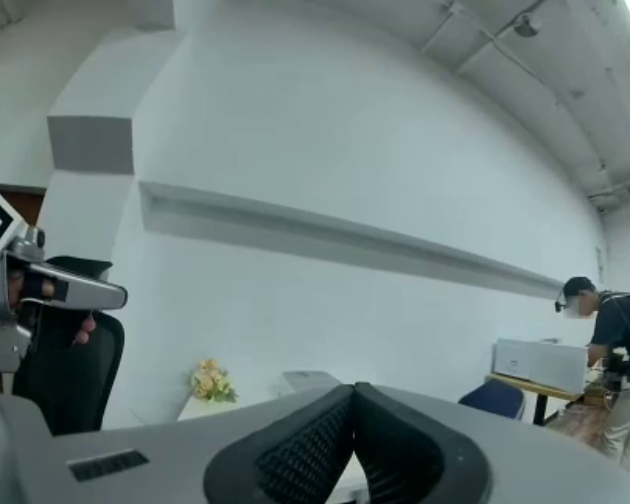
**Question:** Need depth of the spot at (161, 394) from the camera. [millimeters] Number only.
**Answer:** 786

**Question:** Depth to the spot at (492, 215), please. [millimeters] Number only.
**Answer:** 1222

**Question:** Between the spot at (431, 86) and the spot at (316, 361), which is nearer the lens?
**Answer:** spot at (316, 361)

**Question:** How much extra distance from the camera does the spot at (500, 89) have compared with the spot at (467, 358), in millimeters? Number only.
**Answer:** 315

